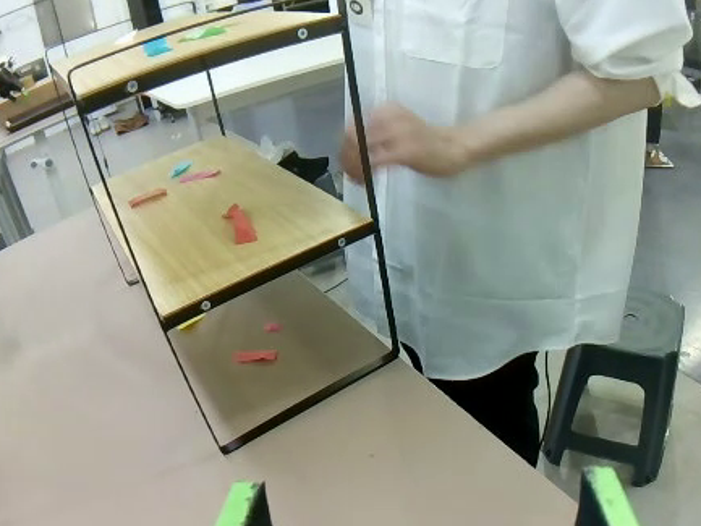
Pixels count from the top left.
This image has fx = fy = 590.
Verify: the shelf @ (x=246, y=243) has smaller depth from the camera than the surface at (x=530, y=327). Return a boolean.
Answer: True
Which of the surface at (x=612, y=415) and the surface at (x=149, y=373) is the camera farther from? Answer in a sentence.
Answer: Of the surface at (x=612, y=415) and the surface at (x=149, y=373), the one with the larger depth is the surface at (x=612, y=415).
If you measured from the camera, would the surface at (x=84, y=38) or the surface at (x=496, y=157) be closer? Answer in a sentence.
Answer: Between the surface at (x=84, y=38) and the surface at (x=496, y=157), the one more in the foreground is the surface at (x=496, y=157).
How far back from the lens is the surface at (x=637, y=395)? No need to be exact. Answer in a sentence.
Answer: From the lens, the surface at (x=637, y=395) is about 154 cm away.
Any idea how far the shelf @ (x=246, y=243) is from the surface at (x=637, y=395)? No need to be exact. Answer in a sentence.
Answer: The 3D distance between the shelf @ (x=246, y=243) and the surface at (x=637, y=395) comes to 144 cm.
